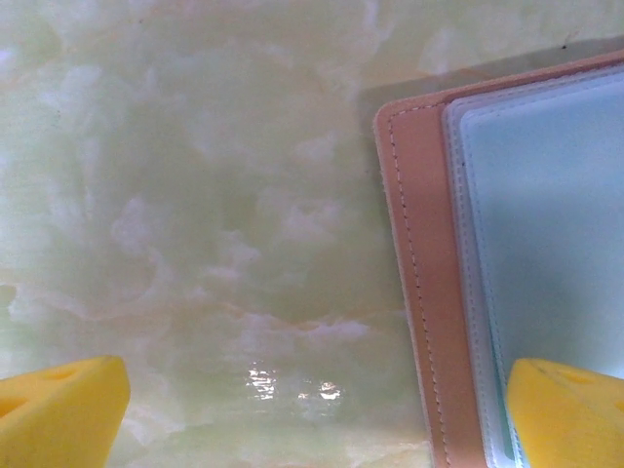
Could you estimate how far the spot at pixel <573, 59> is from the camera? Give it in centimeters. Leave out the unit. 9.2
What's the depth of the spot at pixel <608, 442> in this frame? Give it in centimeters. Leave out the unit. 6.1
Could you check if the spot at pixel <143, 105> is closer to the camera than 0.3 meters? Yes.
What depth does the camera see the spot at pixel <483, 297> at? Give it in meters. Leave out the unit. 0.090
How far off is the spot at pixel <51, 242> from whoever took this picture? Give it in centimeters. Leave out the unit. 11.0
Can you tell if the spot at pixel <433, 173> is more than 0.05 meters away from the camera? Yes.
